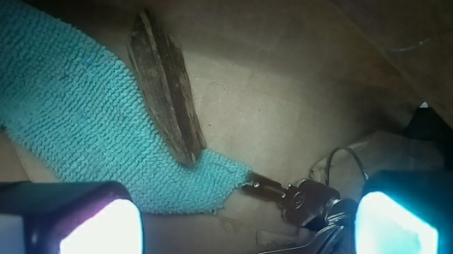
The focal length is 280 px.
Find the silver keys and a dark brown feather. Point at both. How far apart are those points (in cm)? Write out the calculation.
Silver keys: pixel (312, 221), depth ≈ 13.7 cm
Dark brown feather: pixel (167, 90), depth ≈ 11.8 cm
Difference across the image ≈ 9.2 cm
Depth difference = 13.7 − 11.8 = 1.9 cm
Straight-line distance = √(difference across the image² + depth difference²) = √(9.2² + 1.9²) = 9.4 cm
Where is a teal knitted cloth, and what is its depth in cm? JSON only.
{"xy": [77, 114], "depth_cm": 11.1}
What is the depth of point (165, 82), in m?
0.119
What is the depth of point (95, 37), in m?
0.118
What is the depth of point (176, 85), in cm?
12.4
